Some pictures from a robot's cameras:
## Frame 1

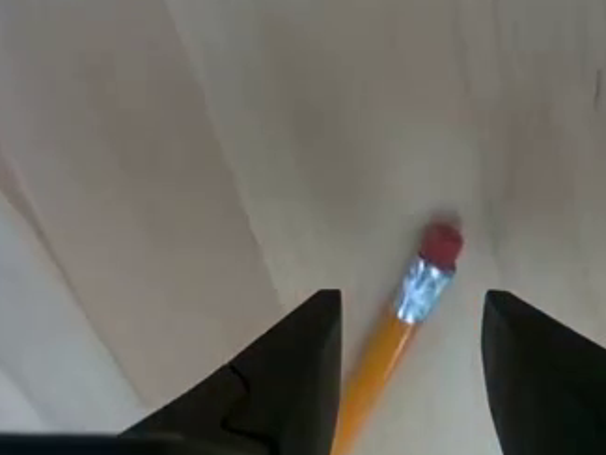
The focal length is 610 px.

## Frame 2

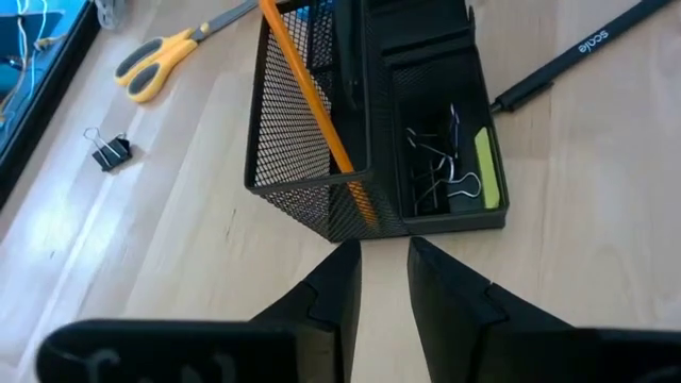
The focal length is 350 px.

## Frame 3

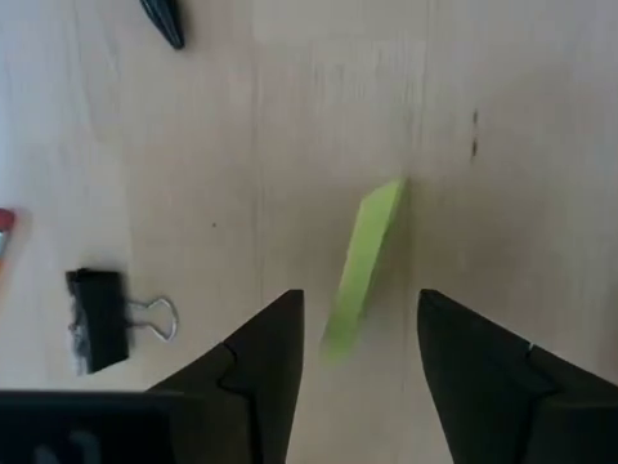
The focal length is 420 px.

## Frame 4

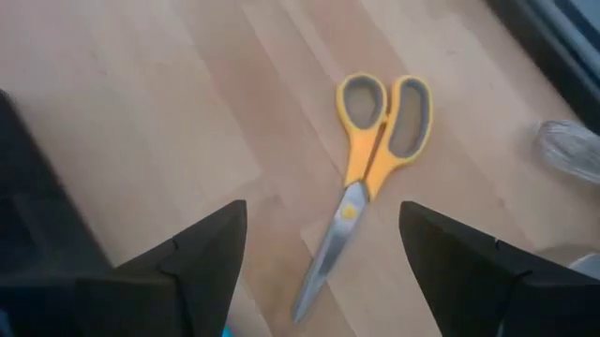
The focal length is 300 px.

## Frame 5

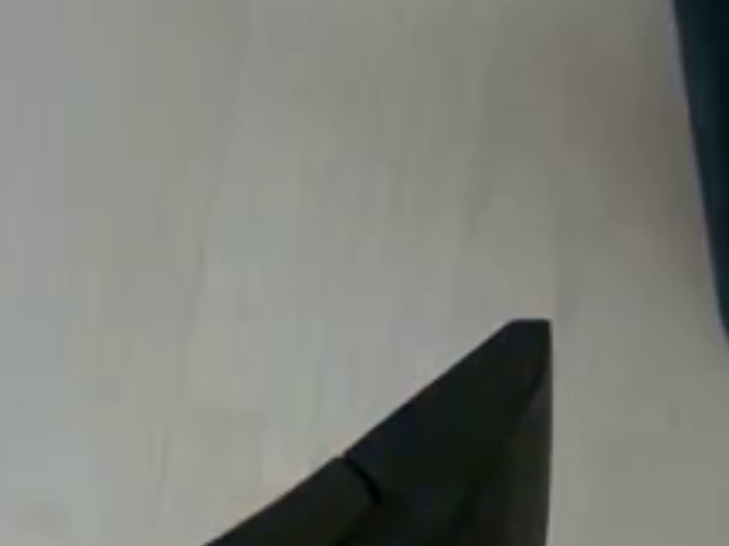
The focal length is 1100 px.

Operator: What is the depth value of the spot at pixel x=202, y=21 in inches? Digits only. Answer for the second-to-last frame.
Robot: 10.0
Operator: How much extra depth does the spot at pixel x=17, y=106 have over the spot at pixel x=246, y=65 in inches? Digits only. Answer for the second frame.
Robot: 3.9
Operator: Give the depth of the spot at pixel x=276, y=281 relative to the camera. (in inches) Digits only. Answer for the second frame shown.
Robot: 9.1
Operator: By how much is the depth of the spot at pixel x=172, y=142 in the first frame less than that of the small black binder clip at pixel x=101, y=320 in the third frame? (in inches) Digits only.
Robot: 1.0
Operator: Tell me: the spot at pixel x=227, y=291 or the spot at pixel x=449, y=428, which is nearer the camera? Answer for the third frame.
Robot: spot at pixel x=449, y=428
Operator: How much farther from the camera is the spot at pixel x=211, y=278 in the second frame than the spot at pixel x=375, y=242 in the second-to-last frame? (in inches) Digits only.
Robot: 1.3
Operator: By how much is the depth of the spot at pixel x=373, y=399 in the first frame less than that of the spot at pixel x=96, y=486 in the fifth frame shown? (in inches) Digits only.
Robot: 0.9
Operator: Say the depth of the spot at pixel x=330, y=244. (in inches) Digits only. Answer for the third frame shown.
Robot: 4.6
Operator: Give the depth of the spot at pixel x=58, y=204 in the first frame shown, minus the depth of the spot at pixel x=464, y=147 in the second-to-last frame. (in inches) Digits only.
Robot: -4.2
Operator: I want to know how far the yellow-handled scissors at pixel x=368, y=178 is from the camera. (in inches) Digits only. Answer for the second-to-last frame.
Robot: 8.6
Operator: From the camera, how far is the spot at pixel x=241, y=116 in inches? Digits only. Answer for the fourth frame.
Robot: 9.3
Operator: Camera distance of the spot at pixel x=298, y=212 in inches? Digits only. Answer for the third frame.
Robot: 4.7
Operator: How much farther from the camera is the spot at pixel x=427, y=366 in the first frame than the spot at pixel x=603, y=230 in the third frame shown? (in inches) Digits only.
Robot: 1.3
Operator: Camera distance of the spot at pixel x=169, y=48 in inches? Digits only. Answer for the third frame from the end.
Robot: 4.8
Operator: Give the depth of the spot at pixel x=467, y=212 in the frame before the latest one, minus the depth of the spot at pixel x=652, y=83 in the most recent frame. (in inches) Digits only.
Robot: 4.2
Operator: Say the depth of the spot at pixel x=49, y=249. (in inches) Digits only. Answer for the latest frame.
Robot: 5.9
